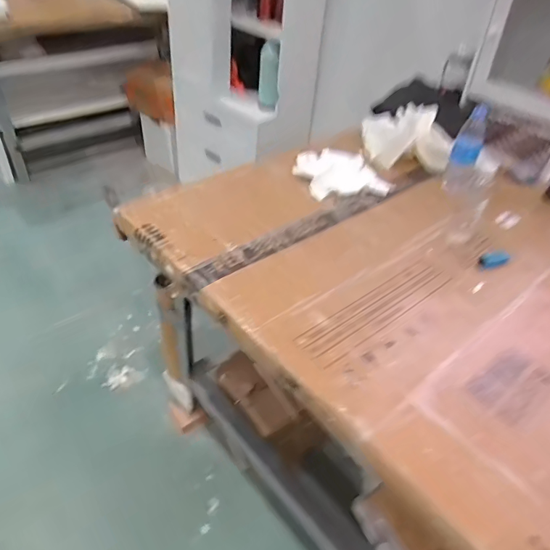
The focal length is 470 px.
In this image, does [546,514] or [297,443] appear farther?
[297,443]

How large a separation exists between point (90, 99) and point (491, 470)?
2.44 m

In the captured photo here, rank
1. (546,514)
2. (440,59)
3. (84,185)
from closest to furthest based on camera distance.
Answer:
(546,514) < (440,59) < (84,185)

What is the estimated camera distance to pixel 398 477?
629 mm

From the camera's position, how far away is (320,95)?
1932 millimetres

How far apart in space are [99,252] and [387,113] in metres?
1.47

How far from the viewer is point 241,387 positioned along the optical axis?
1324 mm

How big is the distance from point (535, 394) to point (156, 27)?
2198 mm

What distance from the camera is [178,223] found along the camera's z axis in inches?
41.40

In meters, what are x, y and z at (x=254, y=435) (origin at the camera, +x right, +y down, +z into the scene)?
(-0.053, 0.413, 1.204)

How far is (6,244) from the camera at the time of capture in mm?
2046

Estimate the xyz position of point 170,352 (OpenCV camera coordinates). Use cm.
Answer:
(-30.0, 22.1, 133.9)

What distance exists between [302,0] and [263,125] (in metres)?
0.48

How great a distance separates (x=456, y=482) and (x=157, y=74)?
2189 mm

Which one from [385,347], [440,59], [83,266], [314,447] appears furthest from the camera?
[83,266]

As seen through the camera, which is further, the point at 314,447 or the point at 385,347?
the point at 314,447

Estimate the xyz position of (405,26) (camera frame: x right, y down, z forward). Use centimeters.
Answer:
(42.9, -81.4, 153.3)

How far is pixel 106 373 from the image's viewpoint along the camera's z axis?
1.63 meters

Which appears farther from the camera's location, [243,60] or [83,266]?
[83,266]

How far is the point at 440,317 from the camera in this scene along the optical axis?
0.90m

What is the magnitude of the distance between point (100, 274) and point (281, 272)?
1.49 m

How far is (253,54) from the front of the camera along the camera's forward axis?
187.8cm

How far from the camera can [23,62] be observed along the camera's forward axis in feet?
7.12
